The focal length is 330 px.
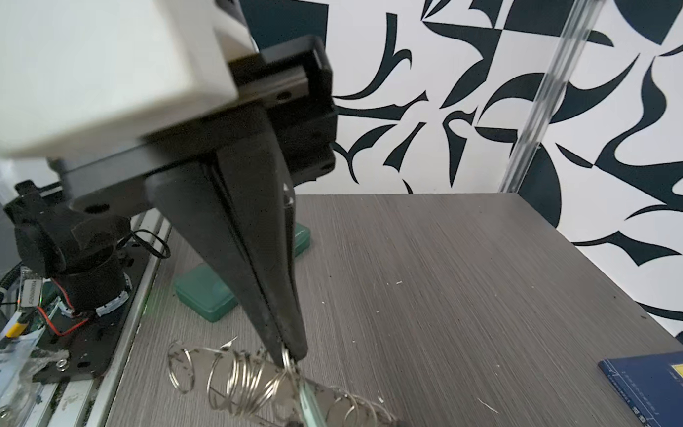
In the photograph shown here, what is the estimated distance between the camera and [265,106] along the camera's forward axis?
133 millimetres

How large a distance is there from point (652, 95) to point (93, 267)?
803 millimetres

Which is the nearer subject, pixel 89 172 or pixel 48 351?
pixel 89 172

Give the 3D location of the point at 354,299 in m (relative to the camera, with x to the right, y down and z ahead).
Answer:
(0.018, 0.112, 0.442)

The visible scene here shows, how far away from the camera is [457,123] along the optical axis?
728 millimetres

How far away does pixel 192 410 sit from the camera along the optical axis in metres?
0.307

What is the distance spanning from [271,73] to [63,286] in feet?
1.147

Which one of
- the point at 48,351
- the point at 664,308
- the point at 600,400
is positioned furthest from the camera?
the point at 664,308

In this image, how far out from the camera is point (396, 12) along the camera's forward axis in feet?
1.986

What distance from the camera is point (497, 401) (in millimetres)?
342

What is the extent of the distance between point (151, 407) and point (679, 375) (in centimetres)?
59.6

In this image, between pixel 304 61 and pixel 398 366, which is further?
pixel 398 366

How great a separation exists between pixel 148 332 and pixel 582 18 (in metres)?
0.850

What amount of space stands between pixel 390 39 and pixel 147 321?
1.867ft

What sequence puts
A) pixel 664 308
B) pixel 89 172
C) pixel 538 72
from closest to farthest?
1. pixel 89 172
2. pixel 664 308
3. pixel 538 72

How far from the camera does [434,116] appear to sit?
71.1 centimetres

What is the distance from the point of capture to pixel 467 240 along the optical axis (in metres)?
0.587

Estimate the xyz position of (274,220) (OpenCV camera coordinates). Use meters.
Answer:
(-0.024, 0.003, 0.120)

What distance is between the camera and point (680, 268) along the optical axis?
1.570 ft

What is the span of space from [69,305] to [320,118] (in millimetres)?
368

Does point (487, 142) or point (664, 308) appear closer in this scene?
point (664, 308)

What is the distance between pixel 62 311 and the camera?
36.0 cm

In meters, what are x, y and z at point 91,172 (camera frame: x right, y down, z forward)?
(-0.082, -0.012, 0.114)
